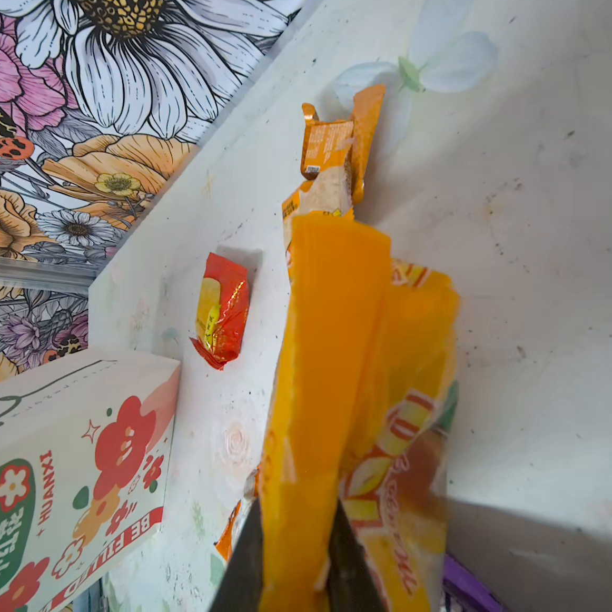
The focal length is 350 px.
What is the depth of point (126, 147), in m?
0.468
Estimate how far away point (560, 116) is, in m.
0.164
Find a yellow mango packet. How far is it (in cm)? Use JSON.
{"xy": [345, 411], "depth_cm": 7.2}
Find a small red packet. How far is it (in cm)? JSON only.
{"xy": [223, 310], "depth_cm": 32.1}
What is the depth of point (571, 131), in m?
0.161
